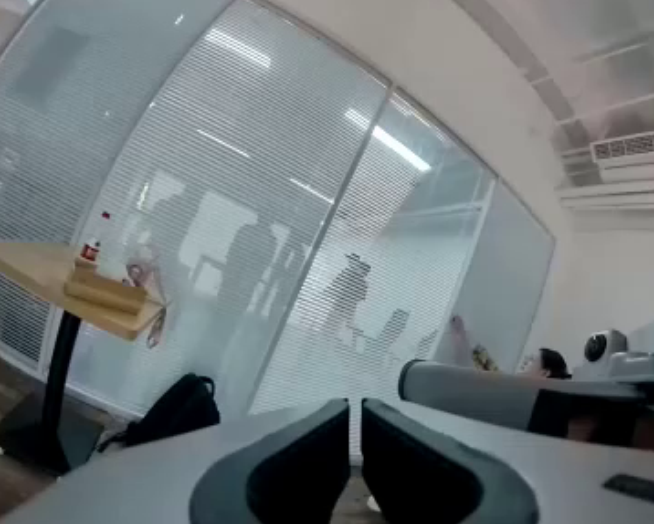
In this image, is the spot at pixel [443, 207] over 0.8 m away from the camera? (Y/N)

Y.

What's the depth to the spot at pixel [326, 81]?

I'd say 1.36 m.

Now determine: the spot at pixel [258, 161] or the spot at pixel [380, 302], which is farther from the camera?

The more distant is the spot at pixel [380, 302].

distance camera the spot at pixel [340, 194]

I'd say 1.42 m.

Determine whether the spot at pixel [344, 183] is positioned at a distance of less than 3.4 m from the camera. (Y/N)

Y.

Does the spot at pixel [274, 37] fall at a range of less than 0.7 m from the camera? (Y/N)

N.

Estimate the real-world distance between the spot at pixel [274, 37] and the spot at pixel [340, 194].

Around 0.96 m.

